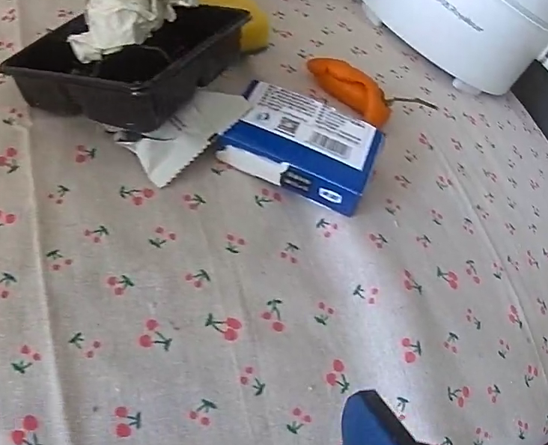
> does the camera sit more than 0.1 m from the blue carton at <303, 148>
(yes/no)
Yes
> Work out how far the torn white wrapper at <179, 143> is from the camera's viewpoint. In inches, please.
Its depth is about 9.7 in.
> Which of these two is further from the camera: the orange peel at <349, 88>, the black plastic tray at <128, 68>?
The more distant is the orange peel.
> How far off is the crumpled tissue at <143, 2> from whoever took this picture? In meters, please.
Its depth is about 0.246 m.
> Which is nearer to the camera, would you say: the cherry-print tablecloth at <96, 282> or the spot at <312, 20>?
Pretty sure it's the cherry-print tablecloth at <96, 282>.
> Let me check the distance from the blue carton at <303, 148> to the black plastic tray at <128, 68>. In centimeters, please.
Around 10.8 cm.
